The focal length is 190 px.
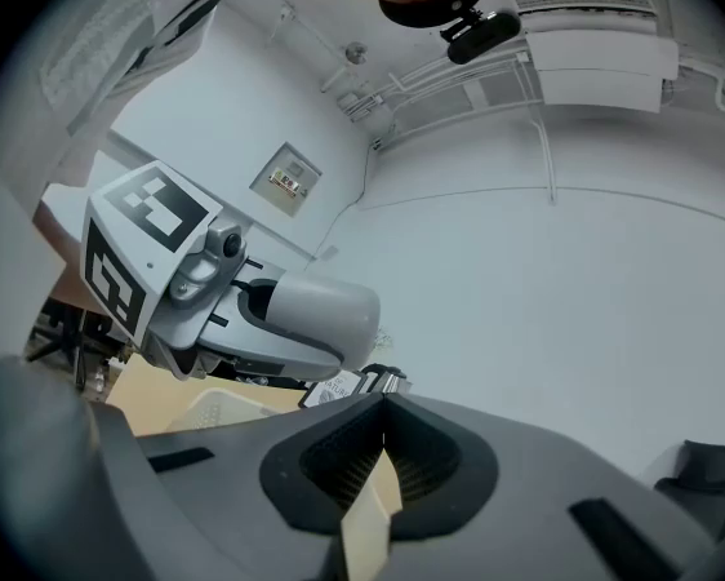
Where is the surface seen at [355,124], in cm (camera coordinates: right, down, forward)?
(-11.2, -186.2, 183.7)

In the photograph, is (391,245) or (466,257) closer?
(466,257)

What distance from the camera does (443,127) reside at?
1477 millimetres

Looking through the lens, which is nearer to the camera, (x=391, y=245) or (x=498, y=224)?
(x=498, y=224)

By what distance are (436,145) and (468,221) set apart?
104.8 centimetres

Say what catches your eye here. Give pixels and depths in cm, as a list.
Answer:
- cup (320, 311): 14.2 cm
- basket (209, 411): 22.9 cm

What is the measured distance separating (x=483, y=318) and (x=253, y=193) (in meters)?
1.855

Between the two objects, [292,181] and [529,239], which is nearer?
[529,239]

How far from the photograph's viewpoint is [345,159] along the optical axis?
1.871 metres

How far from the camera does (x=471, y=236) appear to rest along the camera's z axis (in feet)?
3.169

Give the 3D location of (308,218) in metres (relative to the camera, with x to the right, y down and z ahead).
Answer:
(-0.512, -0.680, 1.787)

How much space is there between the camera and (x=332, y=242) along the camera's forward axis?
1.885m

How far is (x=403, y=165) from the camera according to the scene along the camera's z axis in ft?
5.646

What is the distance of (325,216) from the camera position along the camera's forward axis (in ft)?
6.170

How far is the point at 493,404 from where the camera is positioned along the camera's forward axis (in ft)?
1.954

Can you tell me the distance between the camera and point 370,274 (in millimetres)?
1424

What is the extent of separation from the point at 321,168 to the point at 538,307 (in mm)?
2040

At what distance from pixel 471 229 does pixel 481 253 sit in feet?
0.606
